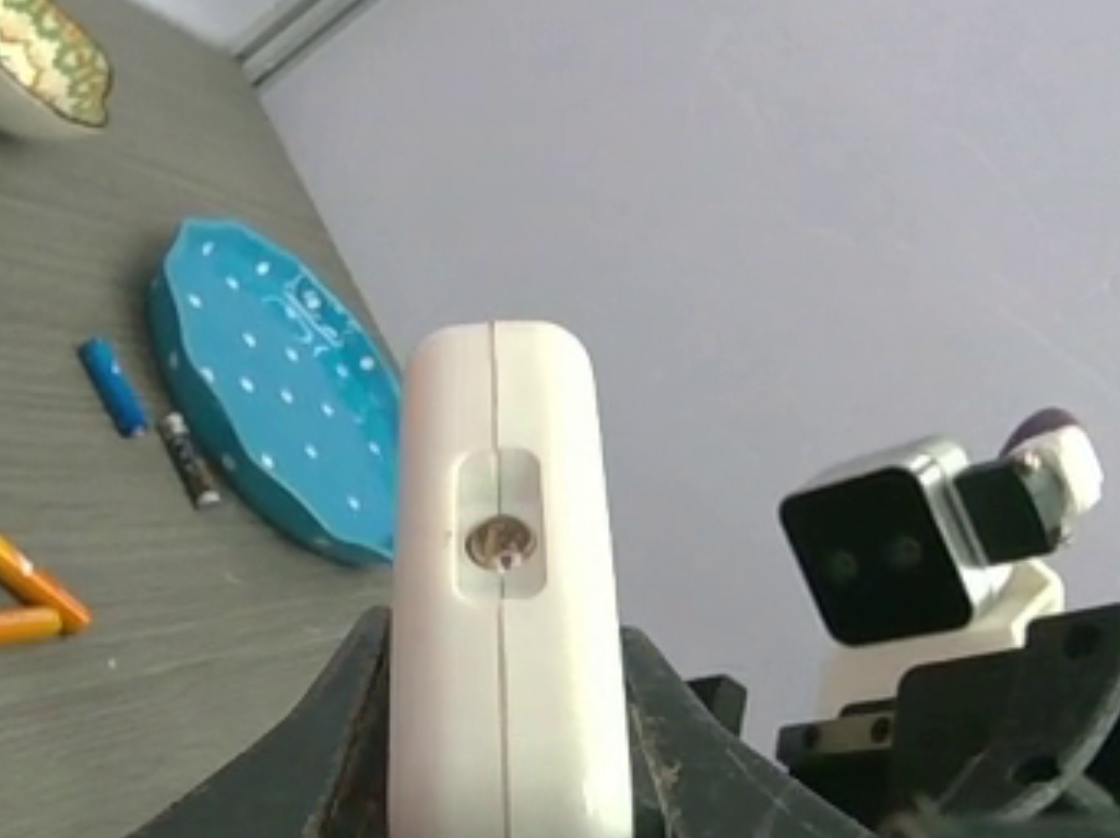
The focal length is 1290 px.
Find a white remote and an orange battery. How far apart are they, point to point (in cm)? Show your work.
White remote: pixel (512, 751), depth ≈ 8.9 cm
Orange battery: pixel (1, 558), depth ≈ 40.6 cm
Offset in the image plane ≈ 16.9 cm
Depth offset = 40.6 − 8.9 = 31.7 cm
Straight-line distance = √(offset in the image plane² + depth offset²) = √(16.9² + 31.7²) = 35.9 cm
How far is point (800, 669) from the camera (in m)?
0.761
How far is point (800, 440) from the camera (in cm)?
76.5
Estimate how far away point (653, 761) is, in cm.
10.4
